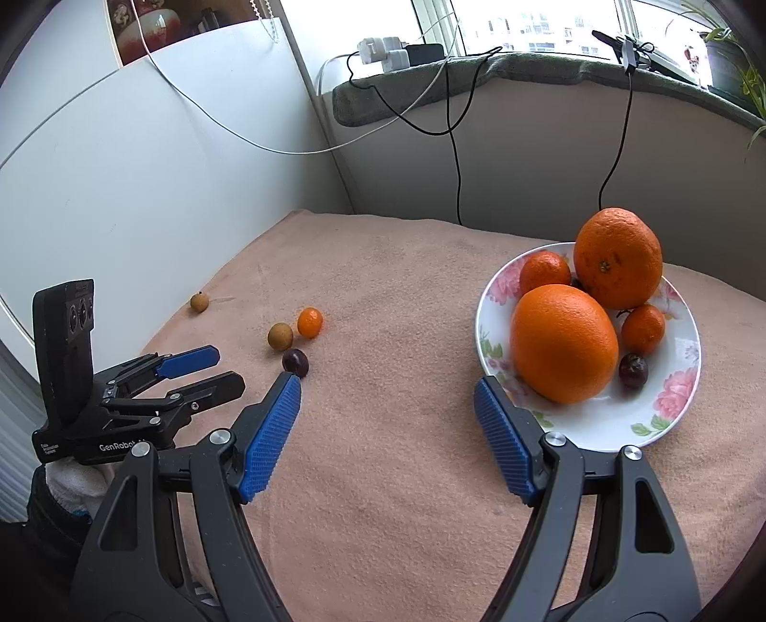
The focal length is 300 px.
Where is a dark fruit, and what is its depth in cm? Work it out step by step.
Position in the image: (293, 359)
Edge pixels: (282, 355), (308, 368)
Span in the image = √((308 - 282)² + (368 - 355)²) = 29 px
Real span ≈ 2.5 cm
Distance = focal length · real span / span in the image = 300 · 2.5 / 29 = 25.9 cm
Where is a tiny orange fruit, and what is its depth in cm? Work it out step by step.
Position in the image: (309, 320)
Edge pixels: (303, 336), (316, 309)
Span in the image = √((316 - 303)² + (336 - 309)²) = 30 px
Real span ≈ 2.9 cm
Distance = focal length · real span / span in the image = 300 · 2.9 / 30 = 29.0 cm
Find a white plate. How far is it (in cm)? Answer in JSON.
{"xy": [618, 417], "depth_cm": 12.7}
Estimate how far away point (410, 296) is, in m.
0.277
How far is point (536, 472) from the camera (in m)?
0.060
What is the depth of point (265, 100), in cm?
39.2
